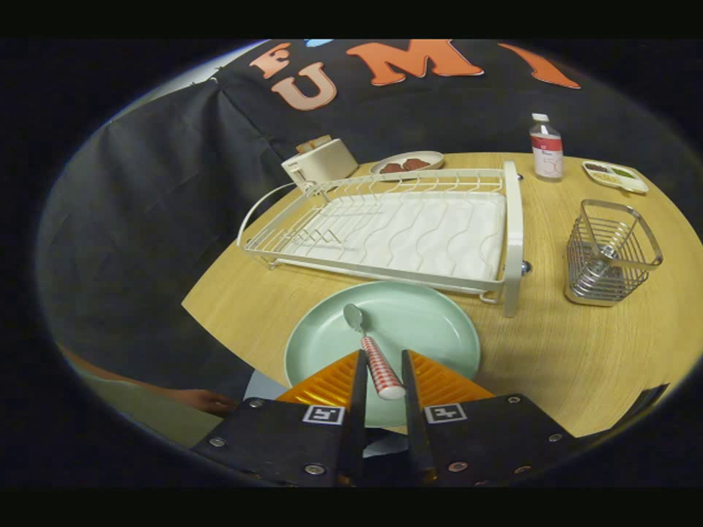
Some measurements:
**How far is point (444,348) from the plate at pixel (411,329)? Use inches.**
It comes to 1.7 inches.

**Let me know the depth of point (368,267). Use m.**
0.281 meters, roughly.

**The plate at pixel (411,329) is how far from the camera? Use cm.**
Around 24.4 centimeters.

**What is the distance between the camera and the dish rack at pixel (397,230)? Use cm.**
That's 40.4 centimeters.

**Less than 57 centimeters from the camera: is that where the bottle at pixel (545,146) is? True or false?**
True.

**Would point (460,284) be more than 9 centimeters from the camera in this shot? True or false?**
True.

